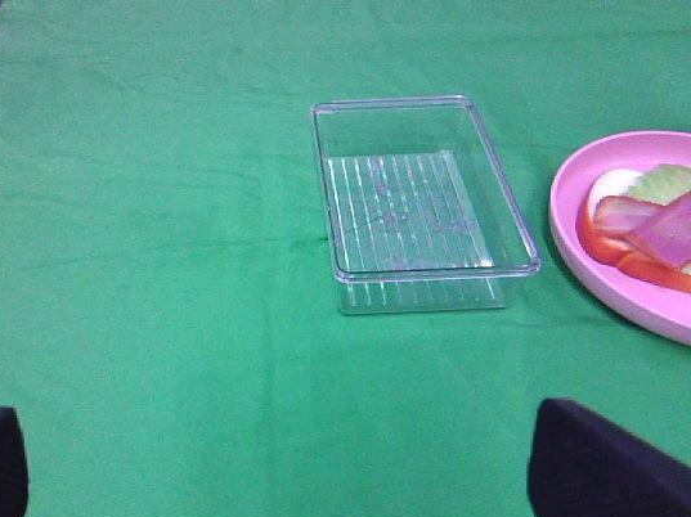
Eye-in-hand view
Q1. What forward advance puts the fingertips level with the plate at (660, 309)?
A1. 29.7cm

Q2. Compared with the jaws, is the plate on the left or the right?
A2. right

